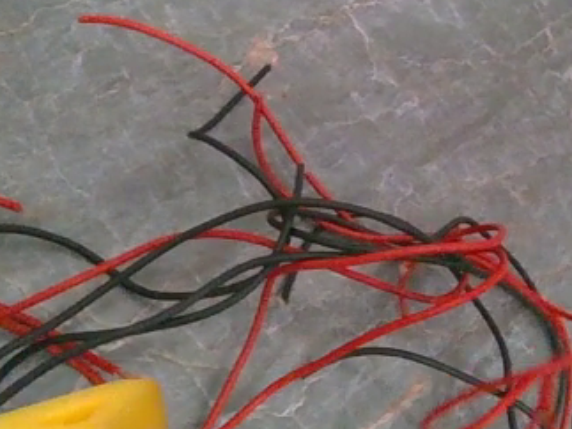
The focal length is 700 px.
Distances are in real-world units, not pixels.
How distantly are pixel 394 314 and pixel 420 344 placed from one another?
0.018 m

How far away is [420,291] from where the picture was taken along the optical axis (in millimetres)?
316

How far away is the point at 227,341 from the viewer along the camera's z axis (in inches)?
10.95

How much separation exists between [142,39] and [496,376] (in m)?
0.219

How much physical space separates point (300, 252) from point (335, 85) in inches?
4.77

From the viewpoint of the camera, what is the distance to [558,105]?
1.282ft

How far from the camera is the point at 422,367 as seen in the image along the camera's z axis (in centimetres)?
30.4

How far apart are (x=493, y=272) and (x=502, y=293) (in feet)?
0.094

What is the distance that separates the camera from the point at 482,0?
0.399 meters

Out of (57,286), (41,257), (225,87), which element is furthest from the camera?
(225,87)

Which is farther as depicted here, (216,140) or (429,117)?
(429,117)

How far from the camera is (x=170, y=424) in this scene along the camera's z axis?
26.2 centimetres

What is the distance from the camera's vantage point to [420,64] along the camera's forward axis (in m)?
0.363

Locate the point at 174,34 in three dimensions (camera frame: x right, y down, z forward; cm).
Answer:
(-5.0, -8.2, 31.6)

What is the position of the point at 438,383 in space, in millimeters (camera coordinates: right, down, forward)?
(66, 73, 304)

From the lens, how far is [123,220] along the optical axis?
280mm

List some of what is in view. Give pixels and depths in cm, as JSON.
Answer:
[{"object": "grey marbled bench", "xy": [473, 62], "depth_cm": 37.8}]

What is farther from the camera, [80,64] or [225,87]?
[225,87]
